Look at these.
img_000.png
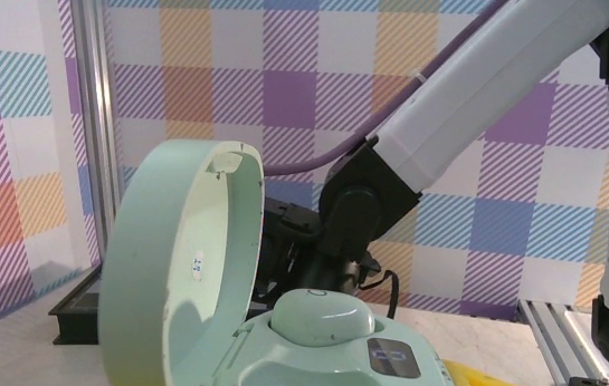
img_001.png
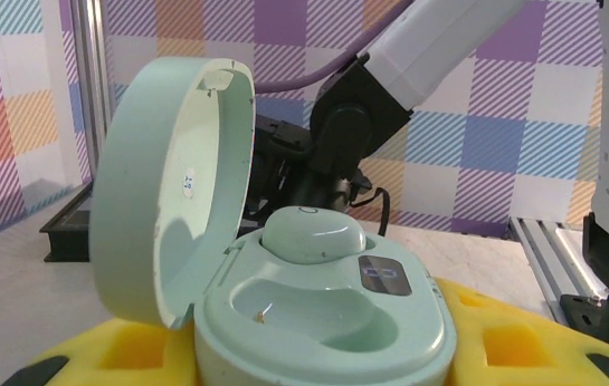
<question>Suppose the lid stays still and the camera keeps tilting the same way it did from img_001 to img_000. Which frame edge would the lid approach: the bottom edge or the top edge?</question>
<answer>the bottom edge</answer>
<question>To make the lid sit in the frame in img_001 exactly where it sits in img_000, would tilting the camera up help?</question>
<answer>yes</answer>
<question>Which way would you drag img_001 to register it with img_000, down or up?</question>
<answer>down</answer>
